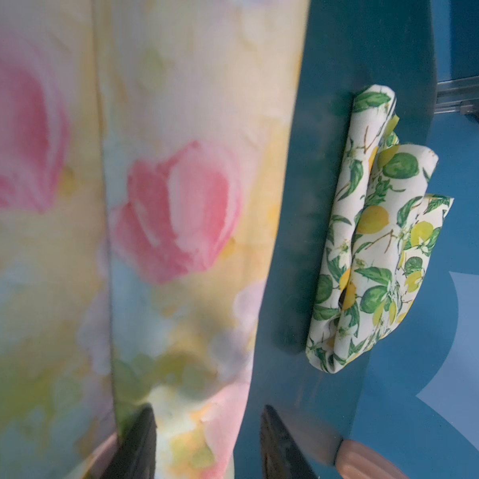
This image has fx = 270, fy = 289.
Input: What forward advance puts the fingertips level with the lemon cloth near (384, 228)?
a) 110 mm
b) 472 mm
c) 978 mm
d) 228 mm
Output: a
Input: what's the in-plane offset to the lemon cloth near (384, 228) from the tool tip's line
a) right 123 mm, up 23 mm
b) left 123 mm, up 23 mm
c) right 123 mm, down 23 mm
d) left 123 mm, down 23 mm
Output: a
